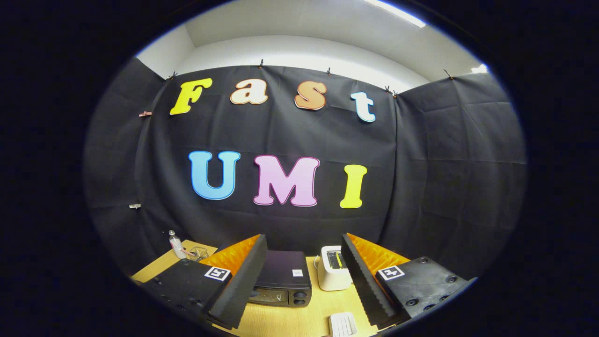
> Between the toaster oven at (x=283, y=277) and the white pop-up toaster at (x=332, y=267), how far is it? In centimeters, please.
Approximately 19.8 cm.
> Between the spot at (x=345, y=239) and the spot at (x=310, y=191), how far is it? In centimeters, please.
Approximately 75.2 cm.
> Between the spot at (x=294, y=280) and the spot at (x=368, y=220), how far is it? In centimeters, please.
Approximately 77.5 cm.
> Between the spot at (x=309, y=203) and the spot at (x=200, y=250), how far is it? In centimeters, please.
Approximately 77.1 cm.
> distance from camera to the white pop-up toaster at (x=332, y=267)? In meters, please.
Approximately 0.456 m.
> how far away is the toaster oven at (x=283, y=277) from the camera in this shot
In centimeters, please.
Approximately 35.5 cm.
